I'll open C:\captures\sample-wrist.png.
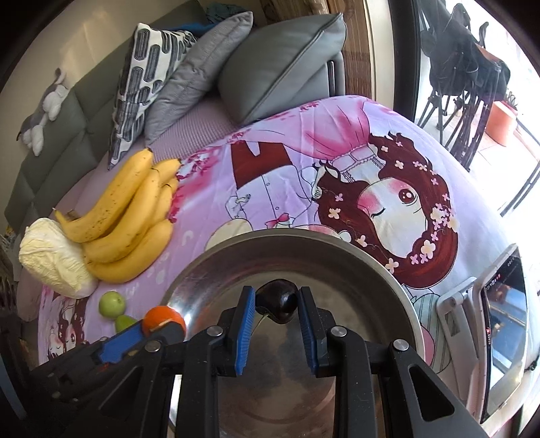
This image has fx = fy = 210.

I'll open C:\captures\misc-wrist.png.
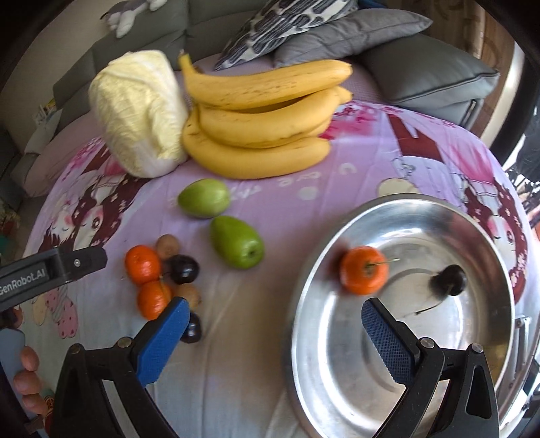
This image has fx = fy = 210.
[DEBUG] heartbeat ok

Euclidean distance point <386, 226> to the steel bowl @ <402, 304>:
0.069m
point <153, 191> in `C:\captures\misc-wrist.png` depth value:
0.228m
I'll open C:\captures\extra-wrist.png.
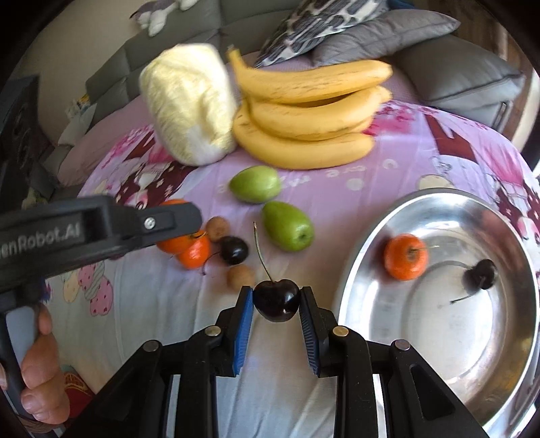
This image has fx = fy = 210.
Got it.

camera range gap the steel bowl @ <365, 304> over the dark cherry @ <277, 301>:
0.036m
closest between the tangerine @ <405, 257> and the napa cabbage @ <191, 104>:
the tangerine
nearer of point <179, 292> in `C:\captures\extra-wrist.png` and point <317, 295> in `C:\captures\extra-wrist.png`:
point <317, 295> in `C:\captures\extra-wrist.png`
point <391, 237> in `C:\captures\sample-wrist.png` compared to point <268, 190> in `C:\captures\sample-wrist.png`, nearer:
point <391, 237> in `C:\captures\sample-wrist.png`
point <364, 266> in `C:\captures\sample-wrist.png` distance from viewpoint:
0.145m
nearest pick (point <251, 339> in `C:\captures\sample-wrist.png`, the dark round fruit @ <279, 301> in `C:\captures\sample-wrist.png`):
the dark round fruit @ <279, 301> in `C:\captures\sample-wrist.png`
